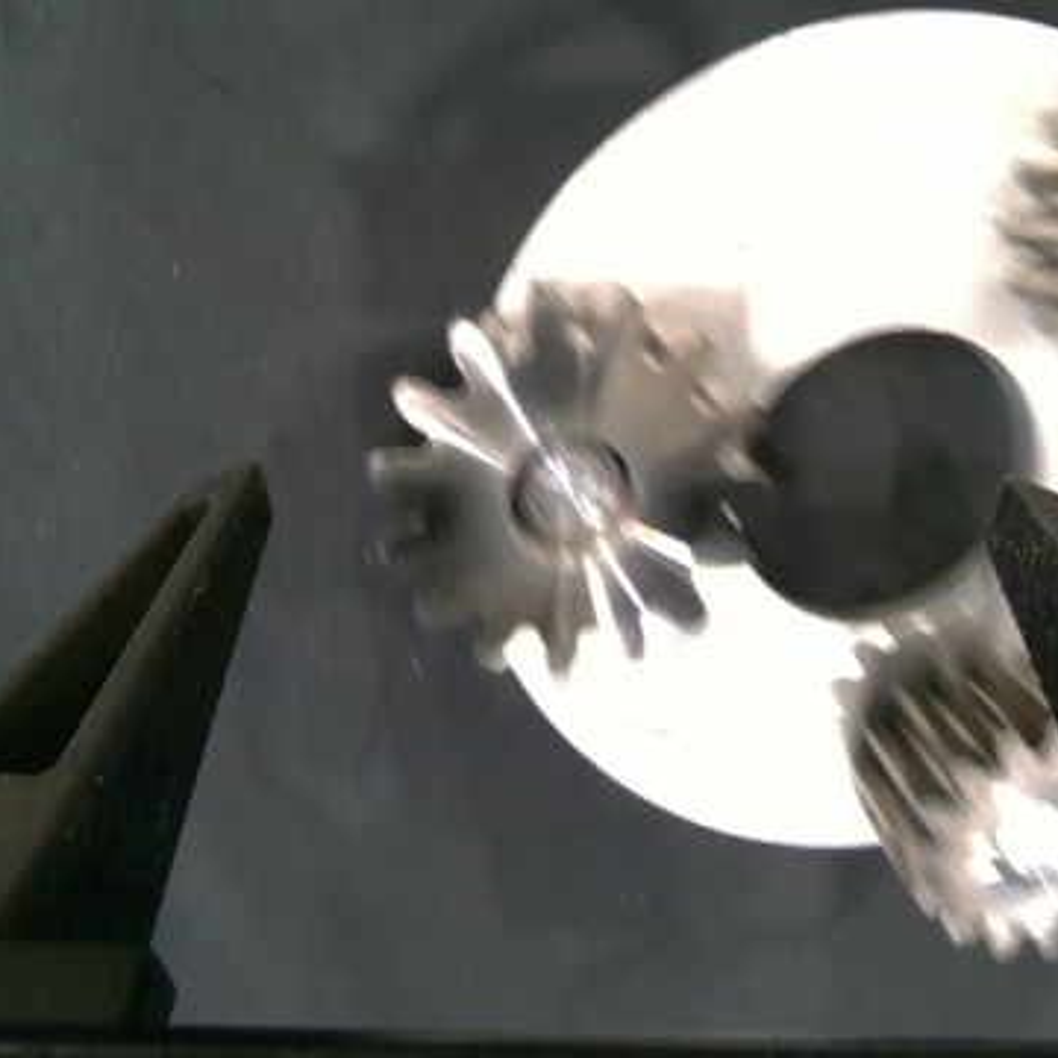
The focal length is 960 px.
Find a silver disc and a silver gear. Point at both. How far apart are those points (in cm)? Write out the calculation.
Silver disc: pixel (789, 204), depth ≈ 14.2 cm
Silver gear: pixel (971, 789), depth ≈ 15.1 cm
Gap in the image plane ≈ 9.5 cm
Depth gap = 15.1 - 14.2 = 0.9 cm
Straight-line distance = √(gap in the image plane² + depth gap²) = √(9.5² + 0.9²) = 9.5 cm
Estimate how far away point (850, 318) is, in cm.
14.8
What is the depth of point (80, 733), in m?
0.08
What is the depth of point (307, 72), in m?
0.14
